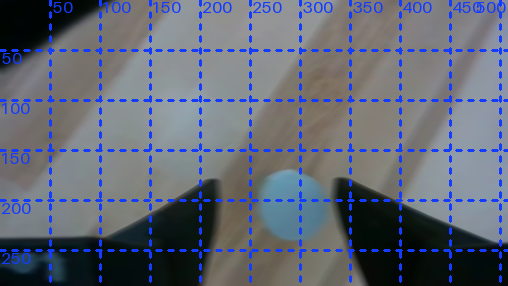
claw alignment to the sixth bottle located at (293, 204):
0.5 centimeters to the right; 0.4 centimeters down.
